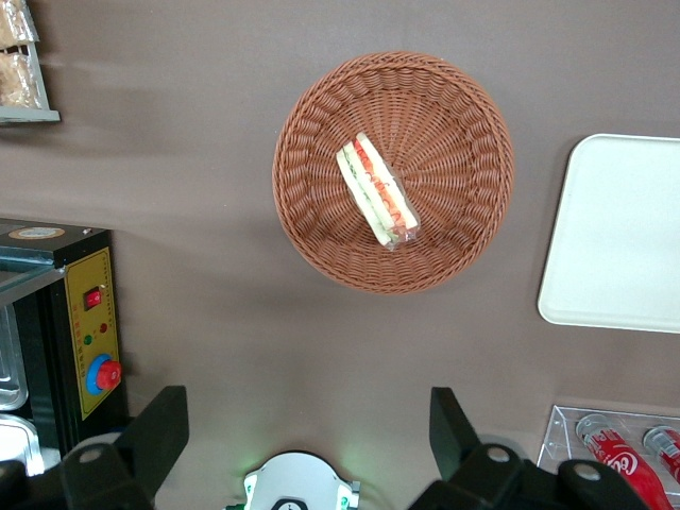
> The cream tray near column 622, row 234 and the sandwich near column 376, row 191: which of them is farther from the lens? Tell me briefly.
The cream tray sits farther back.
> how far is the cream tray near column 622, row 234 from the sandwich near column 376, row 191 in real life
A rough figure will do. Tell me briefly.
I get 36 centimetres.
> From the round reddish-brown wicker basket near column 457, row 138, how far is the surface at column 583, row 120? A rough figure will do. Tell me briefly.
16 centimetres or so.
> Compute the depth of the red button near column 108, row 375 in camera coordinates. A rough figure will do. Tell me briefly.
59 centimetres.
